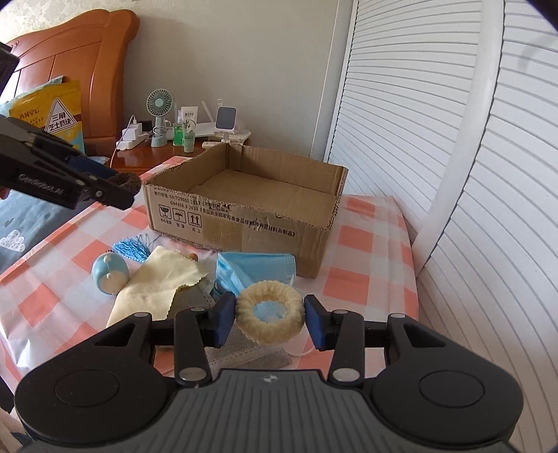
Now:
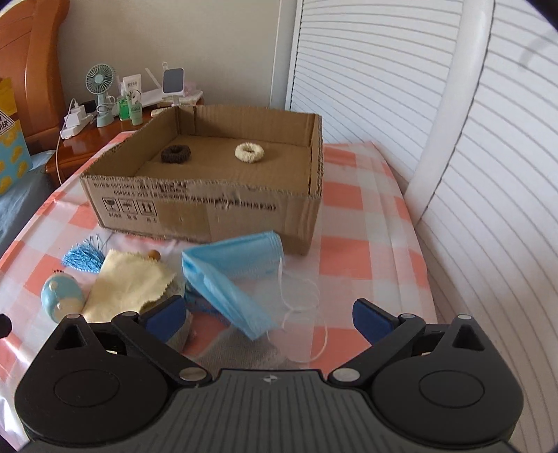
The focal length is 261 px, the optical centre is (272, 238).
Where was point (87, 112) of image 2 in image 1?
[144, 130]
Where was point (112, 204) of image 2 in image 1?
[166, 211]
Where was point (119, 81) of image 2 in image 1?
[177, 108]
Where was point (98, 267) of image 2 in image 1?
[143, 258]
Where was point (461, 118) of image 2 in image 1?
[464, 175]
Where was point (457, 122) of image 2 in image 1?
[461, 179]
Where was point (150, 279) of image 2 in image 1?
[187, 272]
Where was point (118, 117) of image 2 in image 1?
[171, 142]
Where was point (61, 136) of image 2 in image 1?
[117, 146]
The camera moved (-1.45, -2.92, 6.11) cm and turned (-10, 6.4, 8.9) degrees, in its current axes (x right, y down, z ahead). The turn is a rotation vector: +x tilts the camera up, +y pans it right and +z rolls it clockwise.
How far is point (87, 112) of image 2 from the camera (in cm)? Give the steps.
Match in image 1: (144, 130)
Lens distortion: too large to triangulate
Depth ~ 65.2 cm
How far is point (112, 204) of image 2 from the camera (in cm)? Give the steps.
Match in image 1: (166, 211)
Lens distortion: too large to triangulate
Depth ~ 23.4 cm
